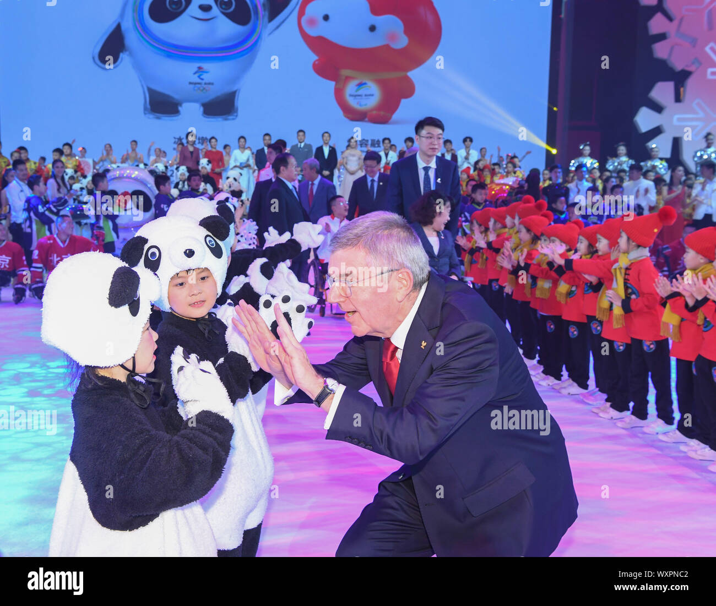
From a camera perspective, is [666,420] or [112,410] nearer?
[112,410]

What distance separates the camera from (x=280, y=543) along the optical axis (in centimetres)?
327

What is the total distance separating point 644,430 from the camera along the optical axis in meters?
4.97

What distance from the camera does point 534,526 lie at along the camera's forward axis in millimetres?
2070

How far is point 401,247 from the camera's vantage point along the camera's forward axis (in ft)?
6.85

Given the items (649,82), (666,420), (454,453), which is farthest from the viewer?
(649,82)

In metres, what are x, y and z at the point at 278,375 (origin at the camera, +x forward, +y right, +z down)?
(2.23, -0.25, 0.22)

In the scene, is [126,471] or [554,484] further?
[554,484]

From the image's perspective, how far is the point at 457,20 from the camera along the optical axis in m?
15.3

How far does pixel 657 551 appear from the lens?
3.23m

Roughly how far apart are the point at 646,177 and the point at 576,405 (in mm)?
8115

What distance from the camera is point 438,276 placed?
230 centimetres

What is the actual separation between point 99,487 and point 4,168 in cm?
1301

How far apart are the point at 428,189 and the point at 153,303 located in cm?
359

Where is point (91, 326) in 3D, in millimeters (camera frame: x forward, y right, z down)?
(1764, -657, 58)

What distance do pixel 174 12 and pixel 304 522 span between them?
14.8 metres

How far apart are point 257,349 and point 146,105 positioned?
15.2m

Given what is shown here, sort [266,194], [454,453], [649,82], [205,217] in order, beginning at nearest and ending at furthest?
[454,453]
[205,217]
[266,194]
[649,82]

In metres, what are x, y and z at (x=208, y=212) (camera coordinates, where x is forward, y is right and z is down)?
(3.29, -0.69, -0.42)

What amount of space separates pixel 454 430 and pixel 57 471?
294 centimetres

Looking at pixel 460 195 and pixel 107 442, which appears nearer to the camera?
pixel 107 442

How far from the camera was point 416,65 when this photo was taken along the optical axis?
1538cm

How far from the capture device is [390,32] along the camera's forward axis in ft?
50.5
